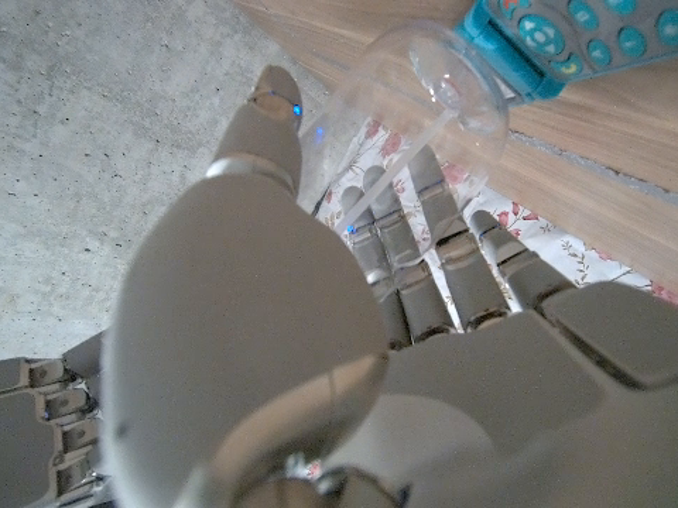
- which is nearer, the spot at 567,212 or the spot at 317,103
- The spot at 567,212.
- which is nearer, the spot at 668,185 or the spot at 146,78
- The spot at 668,185.
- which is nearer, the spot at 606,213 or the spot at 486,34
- The spot at 486,34.
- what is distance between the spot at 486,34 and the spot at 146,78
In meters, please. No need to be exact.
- 0.72 m.
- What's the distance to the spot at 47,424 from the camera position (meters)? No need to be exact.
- 0.19 m.
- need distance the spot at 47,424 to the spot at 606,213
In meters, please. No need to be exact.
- 0.44 m.
